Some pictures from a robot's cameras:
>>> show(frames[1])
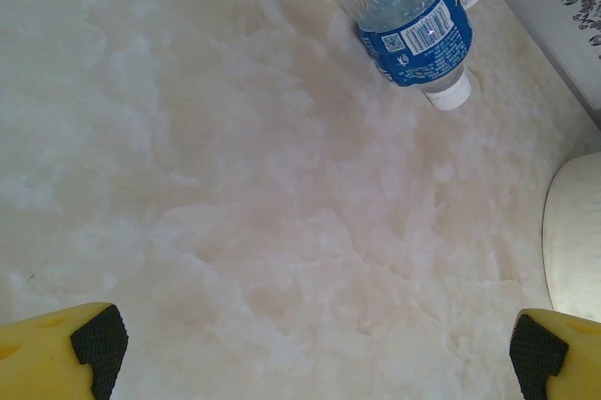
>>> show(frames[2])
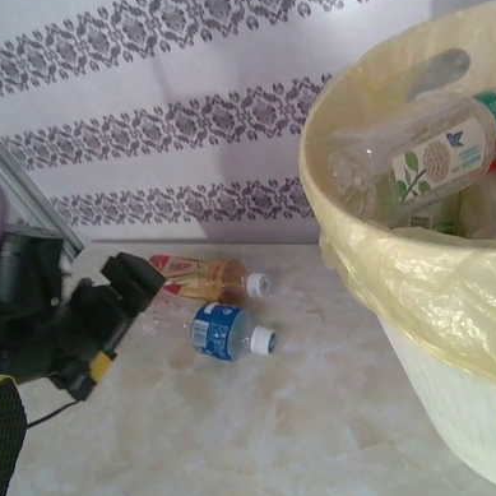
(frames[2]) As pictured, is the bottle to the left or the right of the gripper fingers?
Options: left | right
right
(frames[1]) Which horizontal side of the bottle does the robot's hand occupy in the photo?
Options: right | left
left
